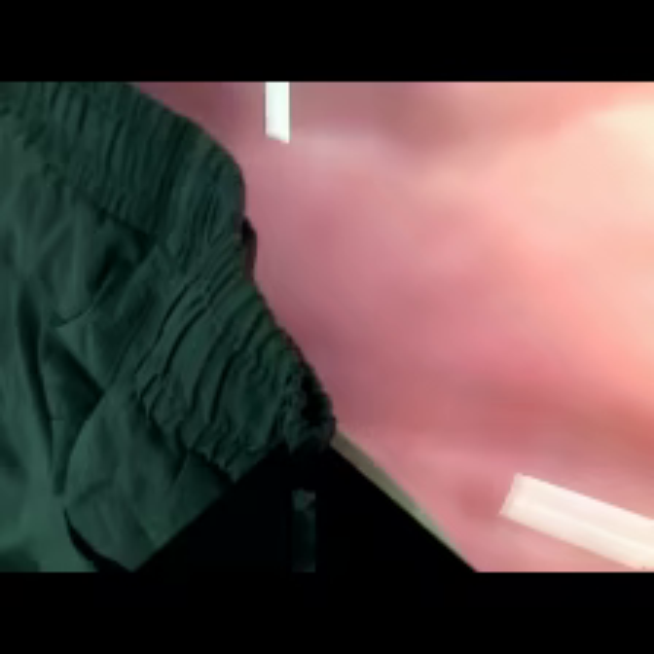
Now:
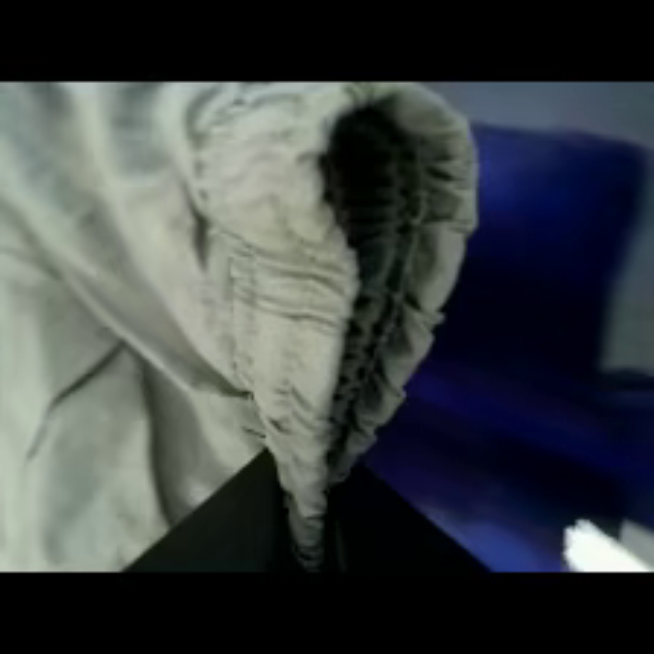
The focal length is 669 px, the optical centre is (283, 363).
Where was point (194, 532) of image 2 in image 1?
on the gripper
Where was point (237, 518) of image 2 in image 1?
on the gripper
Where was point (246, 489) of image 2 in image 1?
on the gripper
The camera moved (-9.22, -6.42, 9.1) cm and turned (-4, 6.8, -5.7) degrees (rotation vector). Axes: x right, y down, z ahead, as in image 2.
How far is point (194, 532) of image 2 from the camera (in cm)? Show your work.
In image 1: it moves with the camera, so can't triangulate
Depth by eye ≈ 11.4 cm
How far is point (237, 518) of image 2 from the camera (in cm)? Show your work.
In image 1: it moves with the camera, so can't triangulate
Depth by eye ≈ 11.9 cm
